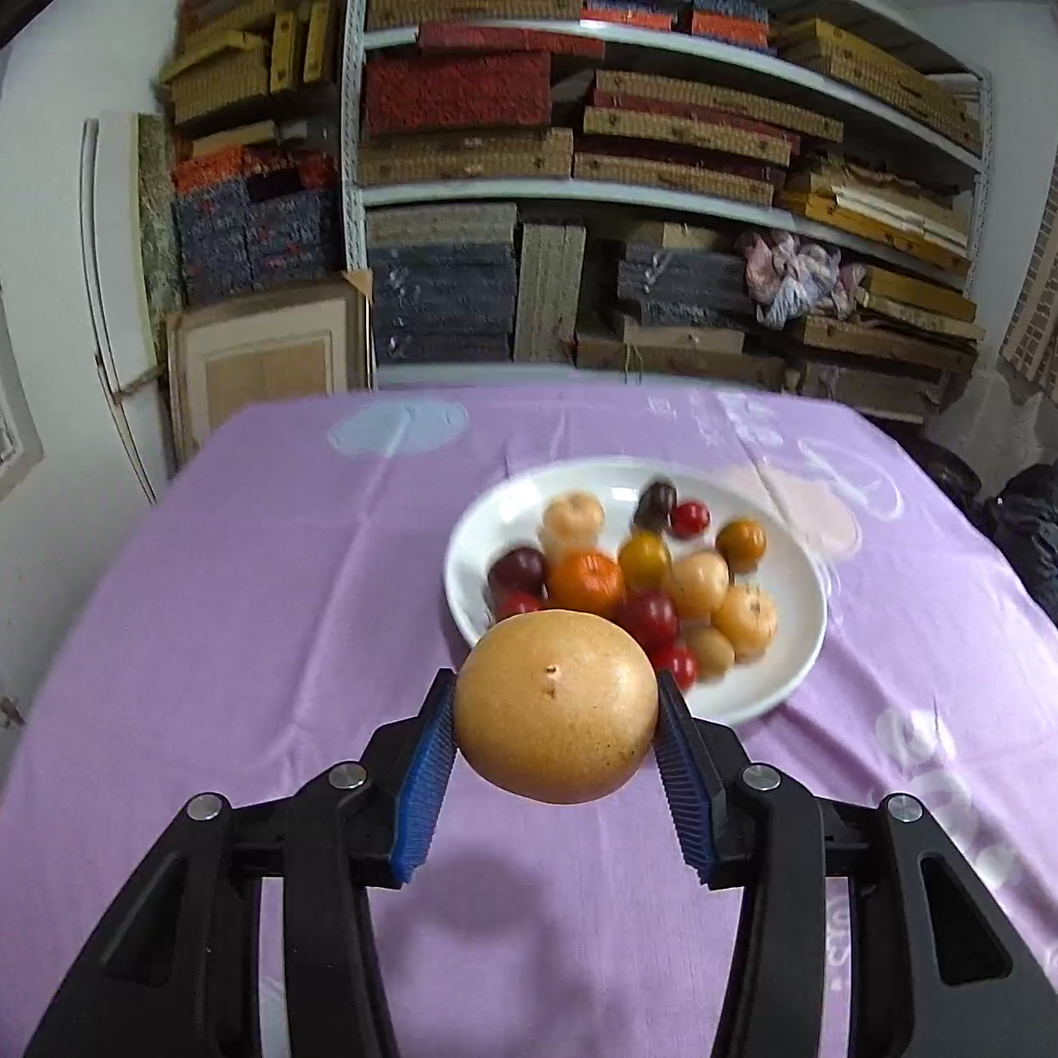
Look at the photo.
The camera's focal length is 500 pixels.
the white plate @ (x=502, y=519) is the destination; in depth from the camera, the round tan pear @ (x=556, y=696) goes farther
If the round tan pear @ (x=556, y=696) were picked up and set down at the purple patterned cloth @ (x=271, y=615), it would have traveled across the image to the left.
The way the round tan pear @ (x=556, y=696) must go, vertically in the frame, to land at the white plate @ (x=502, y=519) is up.
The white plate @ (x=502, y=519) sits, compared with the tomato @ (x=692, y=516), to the left in the photo.
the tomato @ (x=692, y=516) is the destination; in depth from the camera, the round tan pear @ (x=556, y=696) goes farther
